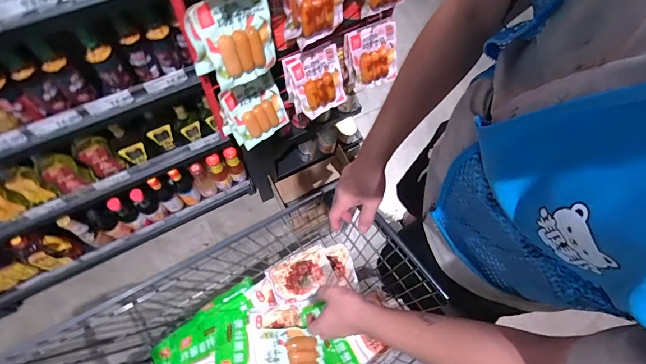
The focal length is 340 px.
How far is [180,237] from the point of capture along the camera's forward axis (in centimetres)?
135.7

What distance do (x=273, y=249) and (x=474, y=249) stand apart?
102.7cm

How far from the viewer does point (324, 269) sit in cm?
84.5

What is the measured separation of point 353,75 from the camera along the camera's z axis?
0.907 meters

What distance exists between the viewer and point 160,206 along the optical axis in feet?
3.863

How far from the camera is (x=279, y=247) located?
1.374 m

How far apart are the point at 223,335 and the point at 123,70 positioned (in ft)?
2.049

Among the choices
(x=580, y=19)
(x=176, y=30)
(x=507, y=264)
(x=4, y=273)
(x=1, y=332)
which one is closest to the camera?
(x=580, y=19)

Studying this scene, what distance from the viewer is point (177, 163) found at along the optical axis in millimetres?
1053

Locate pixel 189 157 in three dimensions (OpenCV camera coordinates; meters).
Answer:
(-0.412, -0.075, 1.059)

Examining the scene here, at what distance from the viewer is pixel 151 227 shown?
123.0cm

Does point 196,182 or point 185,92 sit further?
point 196,182

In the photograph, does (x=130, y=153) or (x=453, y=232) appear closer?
(x=453, y=232)

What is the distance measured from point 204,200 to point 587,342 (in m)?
1.189

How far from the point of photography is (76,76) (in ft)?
2.235

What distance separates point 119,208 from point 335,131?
0.788 metres

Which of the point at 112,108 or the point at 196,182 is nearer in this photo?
the point at 112,108

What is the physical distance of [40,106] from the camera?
694 mm

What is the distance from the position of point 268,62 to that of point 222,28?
10.6 cm

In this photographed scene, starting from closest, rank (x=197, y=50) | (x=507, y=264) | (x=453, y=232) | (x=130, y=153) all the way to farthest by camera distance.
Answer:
(x=507, y=264) < (x=453, y=232) < (x=197, y=50) < (x=130, y=153)

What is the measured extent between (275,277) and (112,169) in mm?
549

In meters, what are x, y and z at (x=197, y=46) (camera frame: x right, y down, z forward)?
(-0.219, -0.236, 0.596)

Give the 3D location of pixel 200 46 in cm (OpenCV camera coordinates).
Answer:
(-21.4, -23.6, 59.9)
